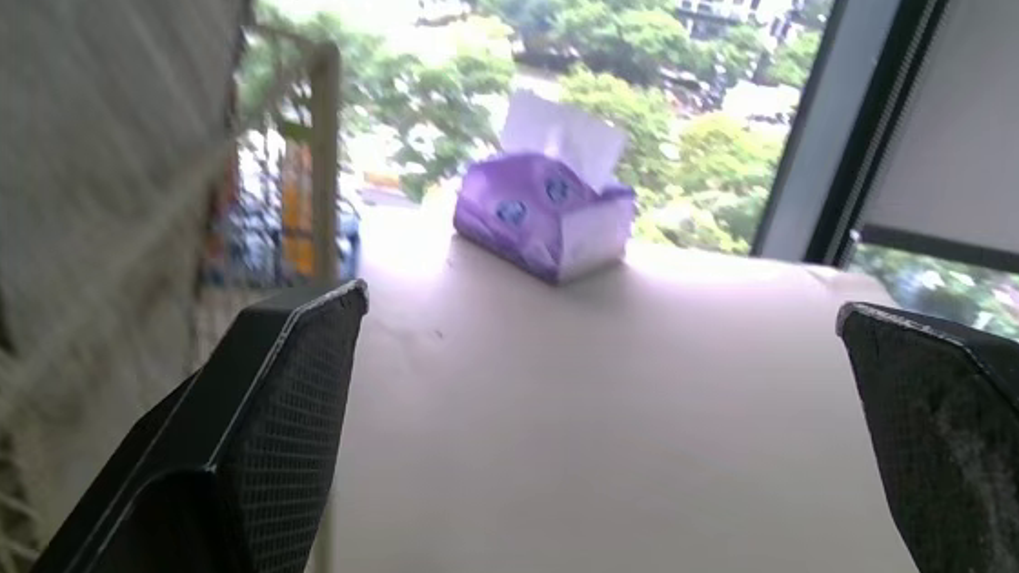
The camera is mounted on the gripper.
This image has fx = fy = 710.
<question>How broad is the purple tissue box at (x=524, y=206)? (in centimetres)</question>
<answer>Around 8.6 centimetres, I'd say.</answer>
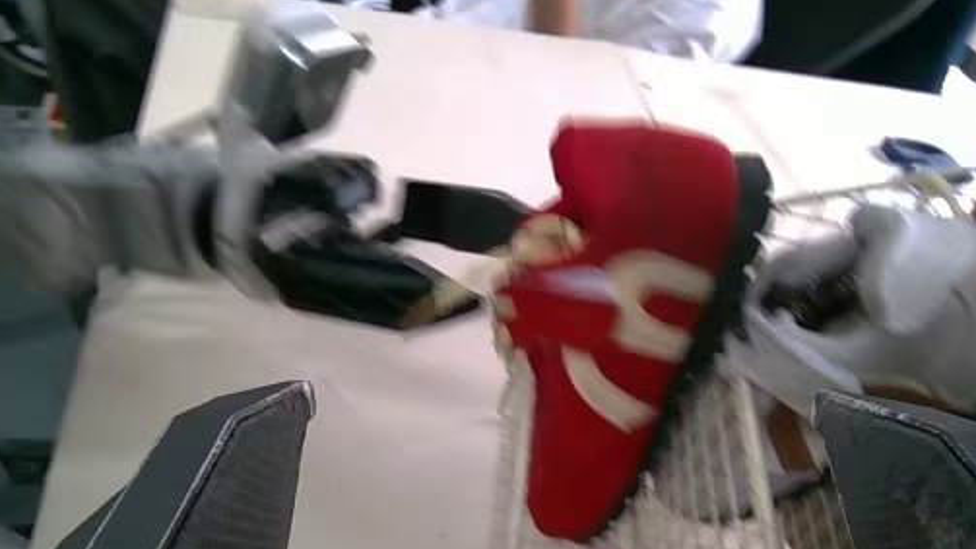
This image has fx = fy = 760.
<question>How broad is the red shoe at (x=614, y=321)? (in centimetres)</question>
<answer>Around 6.7 centimetres, I'd say.</answer>
